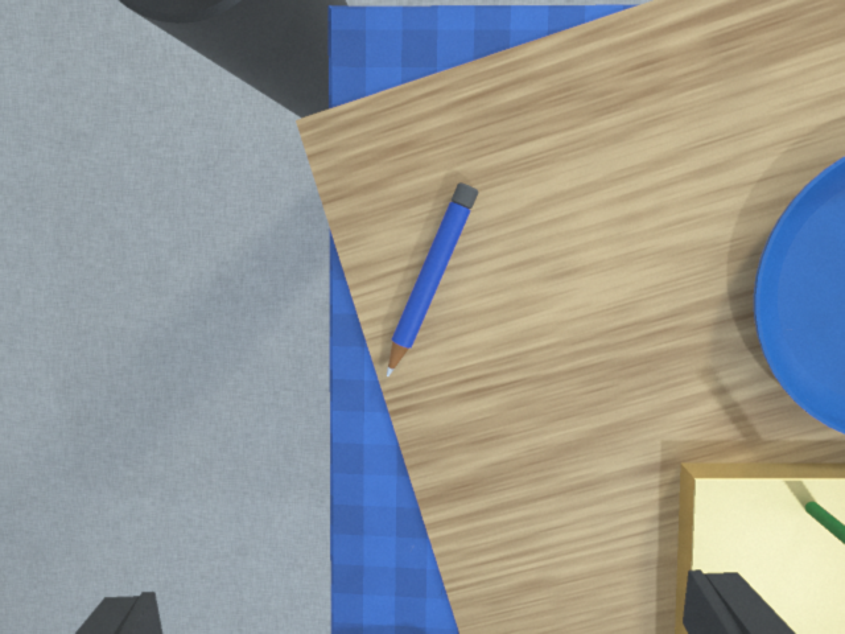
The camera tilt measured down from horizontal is 81 deg.
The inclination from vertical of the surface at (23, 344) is 90 deg.
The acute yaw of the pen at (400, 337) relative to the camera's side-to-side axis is 67 deg.
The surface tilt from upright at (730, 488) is 90 deg.
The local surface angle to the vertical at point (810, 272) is 90 deg.
